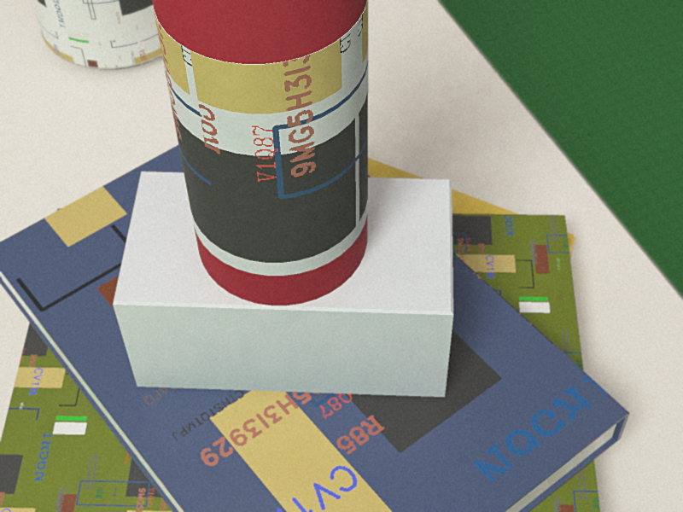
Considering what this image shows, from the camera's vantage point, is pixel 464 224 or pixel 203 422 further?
pixel 464 224

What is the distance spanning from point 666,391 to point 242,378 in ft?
0.532

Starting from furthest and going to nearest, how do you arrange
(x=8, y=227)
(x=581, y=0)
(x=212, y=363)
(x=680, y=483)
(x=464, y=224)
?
(x=581, y=0) > (x=8, y=227) > (x=464, y=224) > (x=680, y=483) > (x=212, y=363)

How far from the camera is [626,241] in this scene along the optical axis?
46.7 centimetres

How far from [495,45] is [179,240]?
135.0cm

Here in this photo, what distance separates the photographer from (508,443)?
36.3 cm

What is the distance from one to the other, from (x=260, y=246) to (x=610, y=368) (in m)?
0.174

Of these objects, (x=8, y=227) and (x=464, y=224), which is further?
(x=8, y=227)

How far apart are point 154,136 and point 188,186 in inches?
7.75

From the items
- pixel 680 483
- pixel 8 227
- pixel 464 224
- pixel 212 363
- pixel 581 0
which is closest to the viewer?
pixel 212 363

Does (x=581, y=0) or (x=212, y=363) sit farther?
(x=581, y=0)

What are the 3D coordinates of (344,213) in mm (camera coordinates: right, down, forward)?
(1, -12, 318)

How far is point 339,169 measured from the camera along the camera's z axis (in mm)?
302

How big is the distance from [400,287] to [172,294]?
0.225 ft

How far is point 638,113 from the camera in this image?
5.095 feet

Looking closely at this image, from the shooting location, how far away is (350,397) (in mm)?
374

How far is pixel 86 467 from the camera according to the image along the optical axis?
38.0cm

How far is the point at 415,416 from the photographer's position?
36.9 cm

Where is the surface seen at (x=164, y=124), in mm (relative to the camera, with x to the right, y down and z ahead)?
(-80, -60, 513)

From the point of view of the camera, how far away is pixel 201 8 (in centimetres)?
25.3

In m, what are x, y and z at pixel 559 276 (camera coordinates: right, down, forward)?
(0.082, 0.008, 0.426)

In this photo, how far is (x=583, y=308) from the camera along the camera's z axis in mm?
447

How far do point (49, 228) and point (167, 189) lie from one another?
0.247 ft
